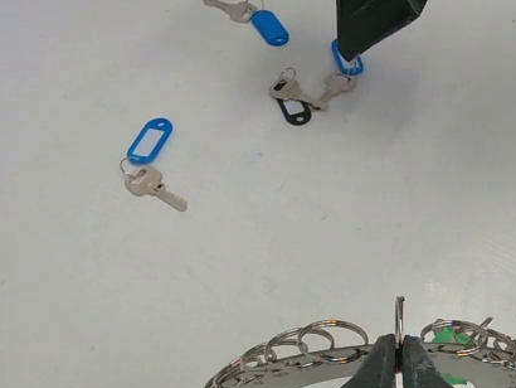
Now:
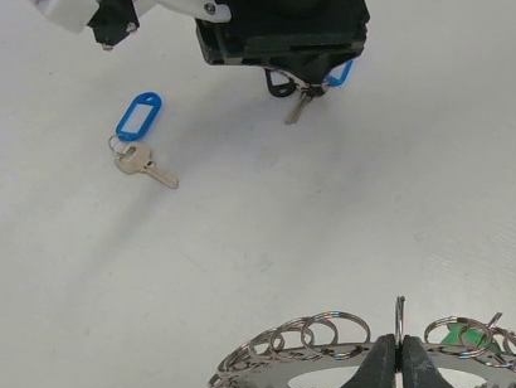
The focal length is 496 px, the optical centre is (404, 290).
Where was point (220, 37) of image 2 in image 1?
moved
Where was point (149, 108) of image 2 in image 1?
[160, 133]
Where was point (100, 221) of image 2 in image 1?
[108, 239]
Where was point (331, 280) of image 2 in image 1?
[334, 303]
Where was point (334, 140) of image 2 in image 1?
[338, 169]
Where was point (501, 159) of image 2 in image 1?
[498, 192]
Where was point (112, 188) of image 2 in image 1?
[121, 208]
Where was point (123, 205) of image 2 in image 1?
[132, 225]
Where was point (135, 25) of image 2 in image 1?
moved
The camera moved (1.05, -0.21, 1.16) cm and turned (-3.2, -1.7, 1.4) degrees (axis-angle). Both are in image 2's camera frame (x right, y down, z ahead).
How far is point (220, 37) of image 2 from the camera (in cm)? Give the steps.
In image 1: it moved, so can't triangulate
Estimated depth ~ 26.8 cm
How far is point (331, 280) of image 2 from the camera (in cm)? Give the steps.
In image 1: (334, 303)
Lens distortion: small
Corrected for the turn = (334, 303) rotated by (3.2, 1.7, -1.4) degrees = (349, 277)
Disparity in x = 349 - 331 = 18 px
Pixels from centre = 349 - 404 = -55 px
Depth = (focal length * move right - pixels from centre * move ahead) / disparity = (496 * 1.05 - (-55) * 1.16) / 18 = (520.8 - (-63.8)) / 18 = 584.6 / 18 = 32.5 cm
